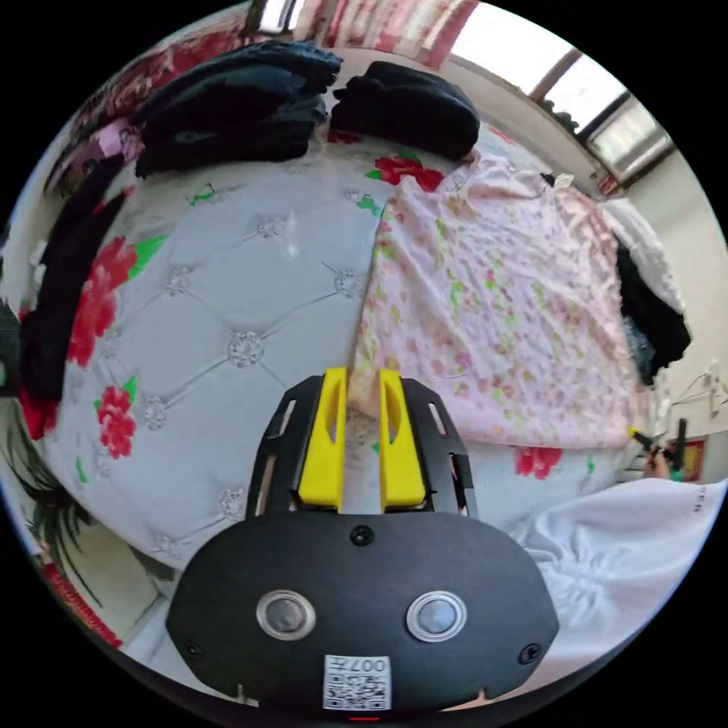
Question: Of the point at (256,248) and the point at (440,207), which sits deeper in the scene?
Answer: point at (440,207)

Question: How far back from the lens is the point at (233,334)? Give it in inches. A rough figure will do. Digits only.
Answer: 8

Question: depth of the point at (336,277)
Give it in inches. A rough figure will do. Digits only.
Answer: 9

Question: Estimate how far from the lens the point at (218,258) is. Give it in inches. A rough figure will do. Digits only.
Answer: 8

